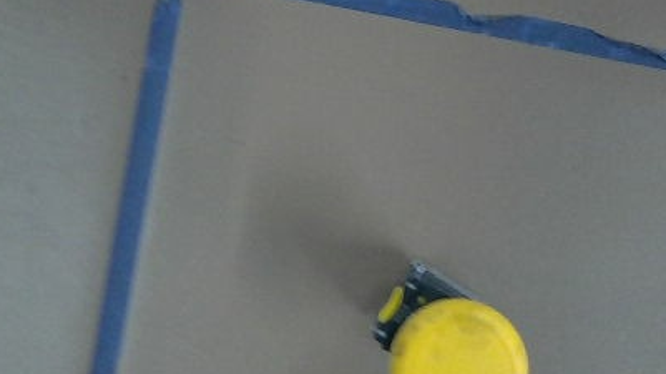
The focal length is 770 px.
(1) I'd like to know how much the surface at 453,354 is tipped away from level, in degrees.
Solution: 6°
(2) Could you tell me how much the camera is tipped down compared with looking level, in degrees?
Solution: 85°
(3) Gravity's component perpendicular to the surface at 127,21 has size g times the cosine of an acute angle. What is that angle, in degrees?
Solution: 0°
